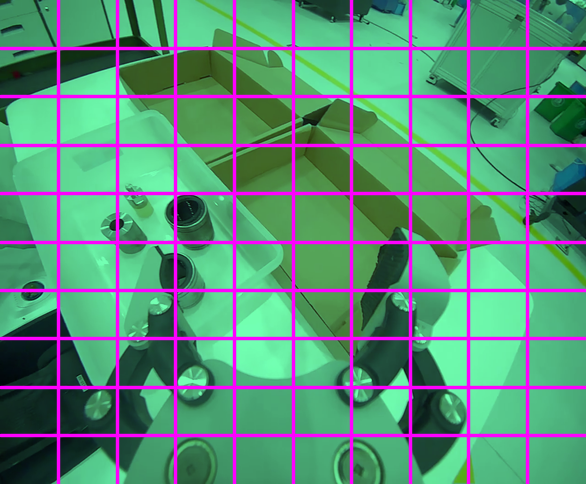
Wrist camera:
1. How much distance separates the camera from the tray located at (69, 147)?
27.2 centimeters
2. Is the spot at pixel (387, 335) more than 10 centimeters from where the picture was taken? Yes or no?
No
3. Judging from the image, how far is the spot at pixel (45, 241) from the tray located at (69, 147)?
14.1 centimeters
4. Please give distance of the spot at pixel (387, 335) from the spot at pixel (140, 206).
35.9 centimeters
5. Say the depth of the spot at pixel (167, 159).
38.4 centimeters
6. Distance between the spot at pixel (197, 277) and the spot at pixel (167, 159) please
24.9 centimeters
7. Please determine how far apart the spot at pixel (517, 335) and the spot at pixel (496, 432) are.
86.8 centimeters
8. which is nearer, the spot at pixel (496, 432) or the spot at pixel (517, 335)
The spot at pixel (517, 335)
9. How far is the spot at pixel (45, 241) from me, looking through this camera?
21.3 centimeters
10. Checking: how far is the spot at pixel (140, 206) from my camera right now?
31.9 centimeters
